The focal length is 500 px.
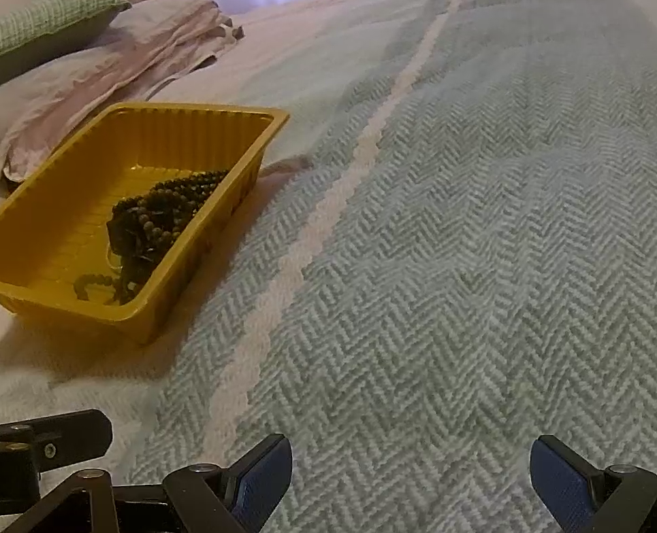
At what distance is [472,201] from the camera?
1.312 ft

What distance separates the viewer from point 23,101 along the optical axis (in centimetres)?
71.5

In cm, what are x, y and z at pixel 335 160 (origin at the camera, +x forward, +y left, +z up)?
(51.6, -0.6, 10.8)

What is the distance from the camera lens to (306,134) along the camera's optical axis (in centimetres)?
58.0

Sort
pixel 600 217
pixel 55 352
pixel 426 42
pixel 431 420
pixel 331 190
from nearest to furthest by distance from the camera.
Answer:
1. pixel 431 420
2. pixel 600 217
3. pixel 55 352
4. pixel 331 190
5. pixel 426 42

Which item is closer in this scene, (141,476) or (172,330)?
(141,476)

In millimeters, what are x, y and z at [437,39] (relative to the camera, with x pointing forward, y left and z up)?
(746, -159, 366)

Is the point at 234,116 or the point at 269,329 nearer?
the point at 269,329

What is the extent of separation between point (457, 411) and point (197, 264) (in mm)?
242

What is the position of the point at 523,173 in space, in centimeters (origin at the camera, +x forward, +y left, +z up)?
(40.9, -16.3, 8.3)

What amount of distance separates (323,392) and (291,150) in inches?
13.04

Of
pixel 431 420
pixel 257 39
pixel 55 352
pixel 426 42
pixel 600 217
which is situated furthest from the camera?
pixel 257 39

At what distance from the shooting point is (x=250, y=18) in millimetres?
1320

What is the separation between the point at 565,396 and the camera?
0.24 metres

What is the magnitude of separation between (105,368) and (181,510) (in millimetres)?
321

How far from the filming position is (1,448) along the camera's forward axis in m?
0.16

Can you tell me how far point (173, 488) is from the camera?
82mm

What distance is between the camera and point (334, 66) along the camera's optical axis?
0.75 meters

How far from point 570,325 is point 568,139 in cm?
23.2

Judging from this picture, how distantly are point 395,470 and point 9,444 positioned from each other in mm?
187

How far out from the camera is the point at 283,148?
56.4 cm

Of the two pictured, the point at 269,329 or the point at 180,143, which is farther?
the point at 180,143

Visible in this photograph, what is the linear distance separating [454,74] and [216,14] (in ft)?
2.60
